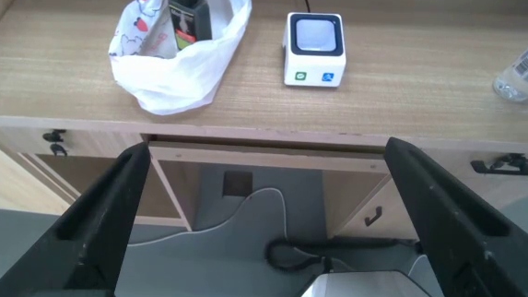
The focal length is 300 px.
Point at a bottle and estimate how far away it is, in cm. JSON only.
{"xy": [189, 6], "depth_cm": 47.4}
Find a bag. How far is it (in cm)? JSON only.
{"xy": [170, 77], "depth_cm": 43.3}
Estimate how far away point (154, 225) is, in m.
1.145
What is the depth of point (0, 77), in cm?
53.1
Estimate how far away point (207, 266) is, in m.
1.070
